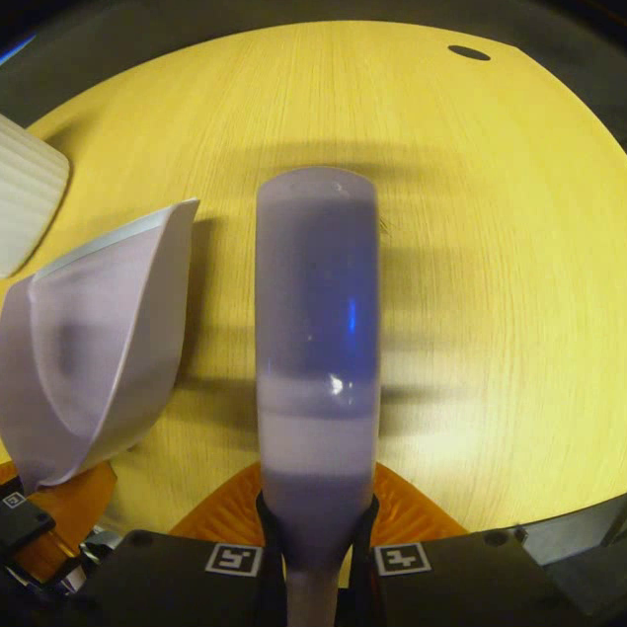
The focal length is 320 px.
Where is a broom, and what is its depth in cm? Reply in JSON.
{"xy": [316, 353], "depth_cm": 8.4}
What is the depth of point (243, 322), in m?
0.175
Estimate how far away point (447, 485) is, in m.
0.154
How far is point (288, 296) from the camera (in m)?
0.084
